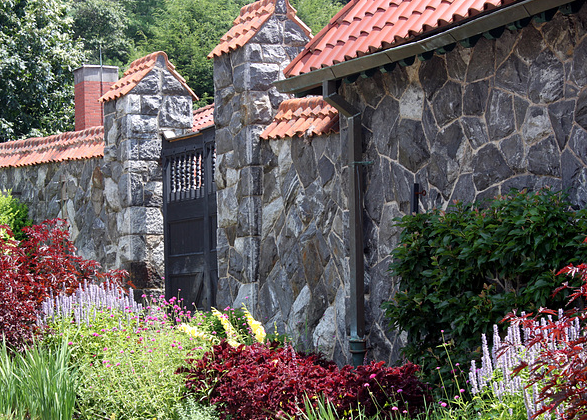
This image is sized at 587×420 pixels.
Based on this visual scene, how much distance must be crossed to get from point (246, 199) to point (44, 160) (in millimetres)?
10363

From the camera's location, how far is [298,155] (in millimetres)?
16740

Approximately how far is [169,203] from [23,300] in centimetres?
698

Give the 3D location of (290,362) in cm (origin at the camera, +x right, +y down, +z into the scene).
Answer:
(-2, 116, 1115)

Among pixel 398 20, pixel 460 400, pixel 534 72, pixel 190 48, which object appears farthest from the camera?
pixel 190 48

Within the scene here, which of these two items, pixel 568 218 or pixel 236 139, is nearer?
pixel 568 218

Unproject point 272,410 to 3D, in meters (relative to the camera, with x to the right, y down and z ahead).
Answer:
(-0.15, 1.38, 10.13)

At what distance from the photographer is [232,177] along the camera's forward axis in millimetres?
18584

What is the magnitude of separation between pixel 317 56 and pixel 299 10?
39542 mm

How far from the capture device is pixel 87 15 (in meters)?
57.3

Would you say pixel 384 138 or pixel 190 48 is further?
pixel 190 48

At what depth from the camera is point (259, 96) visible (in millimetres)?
18031

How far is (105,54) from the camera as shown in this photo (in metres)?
57.4

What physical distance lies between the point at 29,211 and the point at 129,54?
2770cm

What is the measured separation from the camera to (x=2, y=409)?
45.0 feet

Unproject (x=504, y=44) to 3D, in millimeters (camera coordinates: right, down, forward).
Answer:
(1602, -1257, 11142)

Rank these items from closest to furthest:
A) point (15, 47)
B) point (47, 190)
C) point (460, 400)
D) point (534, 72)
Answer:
point (460, 400)
point (534, 72)
point (47, 190)
point (15, 47)

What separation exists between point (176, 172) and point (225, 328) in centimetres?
725

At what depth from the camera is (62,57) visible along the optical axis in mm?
42329

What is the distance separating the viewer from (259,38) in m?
18.0

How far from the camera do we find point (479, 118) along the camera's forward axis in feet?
38.0

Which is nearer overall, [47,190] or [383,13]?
[383,13]

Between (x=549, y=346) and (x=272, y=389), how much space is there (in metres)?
3.47
